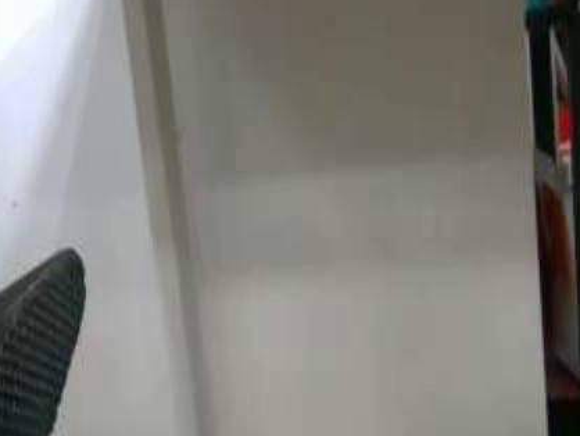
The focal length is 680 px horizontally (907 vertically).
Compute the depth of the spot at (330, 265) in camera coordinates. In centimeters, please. 87 centimetres.
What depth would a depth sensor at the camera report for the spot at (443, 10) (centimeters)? 80 centimetres.
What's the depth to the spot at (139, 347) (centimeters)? 95 centimetres.
